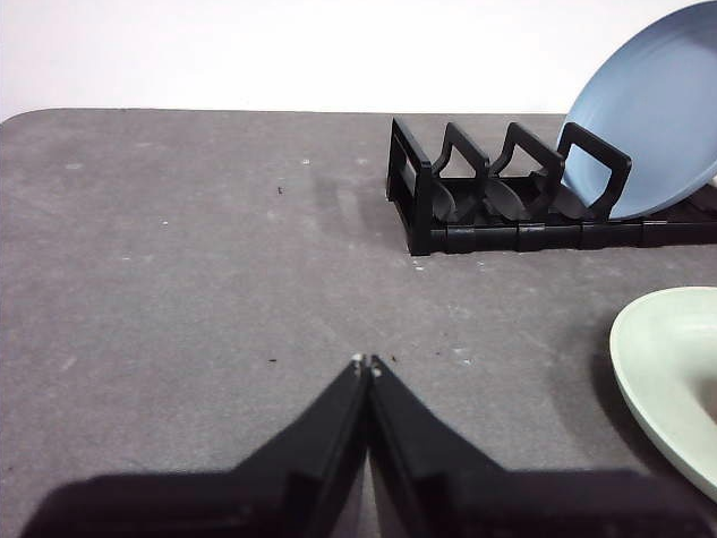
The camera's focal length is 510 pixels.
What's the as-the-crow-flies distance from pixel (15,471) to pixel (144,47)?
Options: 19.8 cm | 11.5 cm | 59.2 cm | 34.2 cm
59.2 cm

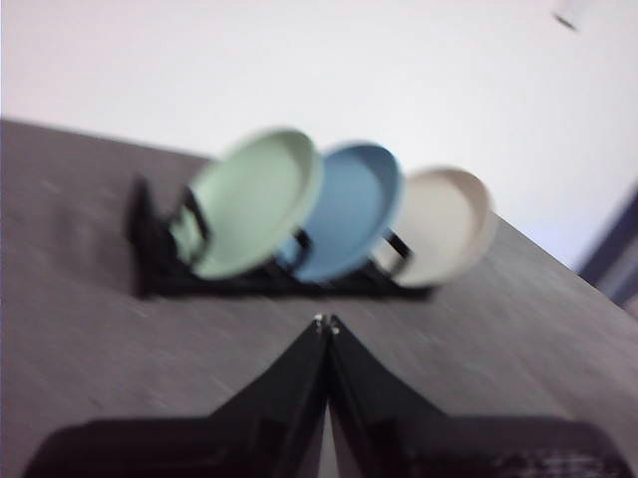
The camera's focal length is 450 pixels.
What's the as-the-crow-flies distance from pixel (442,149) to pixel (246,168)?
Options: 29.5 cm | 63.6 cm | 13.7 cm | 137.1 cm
63.6 cm

